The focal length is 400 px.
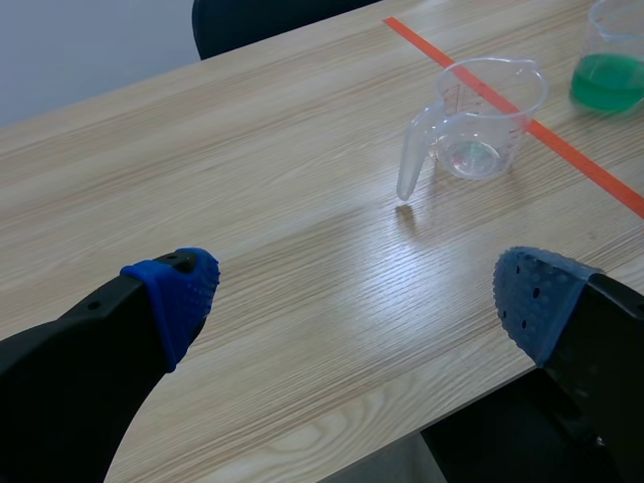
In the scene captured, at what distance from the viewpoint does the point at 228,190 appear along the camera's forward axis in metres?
0.423

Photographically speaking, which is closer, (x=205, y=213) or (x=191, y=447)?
(x=191, y=447)

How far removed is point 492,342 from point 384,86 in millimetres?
354

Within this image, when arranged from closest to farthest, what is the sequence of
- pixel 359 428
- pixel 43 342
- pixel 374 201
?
pixel 43 342 < pixel 359 428 < pixel 374 201

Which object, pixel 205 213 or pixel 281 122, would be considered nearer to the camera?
pixel 205 213

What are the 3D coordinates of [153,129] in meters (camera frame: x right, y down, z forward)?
(-0.220, -0.155, 0.506)

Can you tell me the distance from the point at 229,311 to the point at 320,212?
0.129m

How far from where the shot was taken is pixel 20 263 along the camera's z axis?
394 mm

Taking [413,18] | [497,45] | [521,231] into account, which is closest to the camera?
[521,231]

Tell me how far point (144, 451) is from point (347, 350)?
16.0 cm

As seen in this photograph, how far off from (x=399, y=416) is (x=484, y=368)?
0.070 metres

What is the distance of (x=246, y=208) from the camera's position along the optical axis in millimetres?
404

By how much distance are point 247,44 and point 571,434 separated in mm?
703

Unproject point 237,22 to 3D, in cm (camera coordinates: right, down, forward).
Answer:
(-13.6, -35.7, 61.6)

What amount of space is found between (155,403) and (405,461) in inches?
25.29

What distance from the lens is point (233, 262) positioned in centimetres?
36.6

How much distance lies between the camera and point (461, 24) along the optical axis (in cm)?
57.5

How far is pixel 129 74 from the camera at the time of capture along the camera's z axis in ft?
2.666

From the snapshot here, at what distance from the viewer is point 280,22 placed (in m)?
0.638

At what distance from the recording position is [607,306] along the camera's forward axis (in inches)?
3.13

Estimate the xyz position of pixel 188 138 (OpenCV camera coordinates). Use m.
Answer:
(-0.168, -0.138, 0.486)

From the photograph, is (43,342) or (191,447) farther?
(191,447)

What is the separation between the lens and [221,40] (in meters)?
0.612
